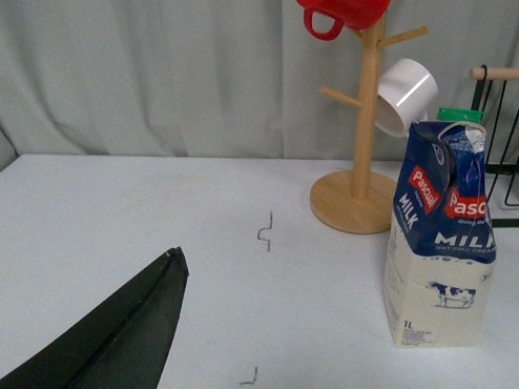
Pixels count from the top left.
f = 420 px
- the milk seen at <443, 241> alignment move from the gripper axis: 86 mm to the right; 128 mm down
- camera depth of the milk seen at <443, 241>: 299 mm
